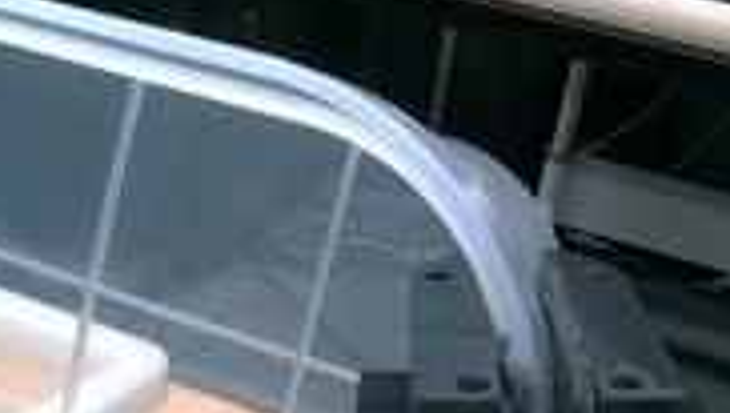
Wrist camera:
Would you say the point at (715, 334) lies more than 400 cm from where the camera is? nope
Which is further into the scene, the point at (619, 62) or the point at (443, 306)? the point at (619, 62)
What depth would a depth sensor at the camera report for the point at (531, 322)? 10 cm
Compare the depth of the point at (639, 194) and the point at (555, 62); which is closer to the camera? the point at (639, 194)
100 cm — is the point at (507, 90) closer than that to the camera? nope
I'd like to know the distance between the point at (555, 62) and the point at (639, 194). 45 cm
